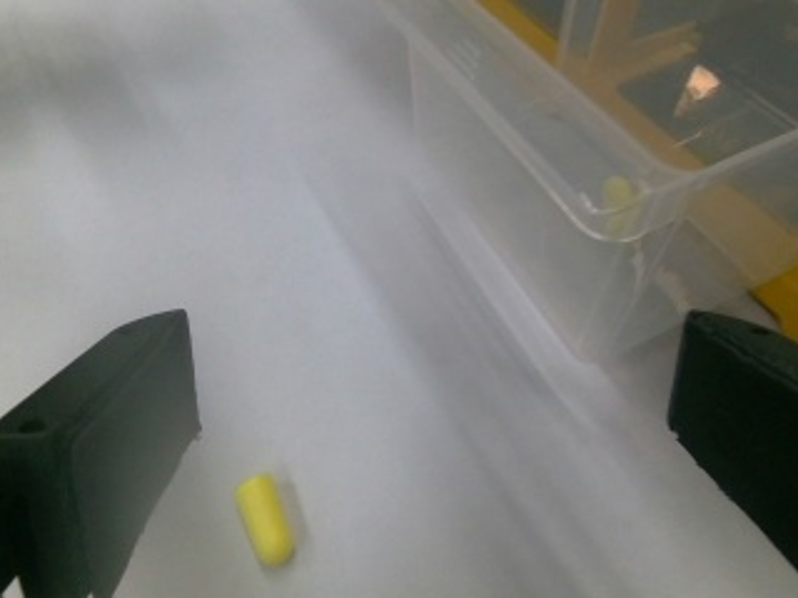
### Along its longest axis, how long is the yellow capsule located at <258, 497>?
Probably 1.0 inches.

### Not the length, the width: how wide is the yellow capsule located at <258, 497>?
0.5 inches wide.

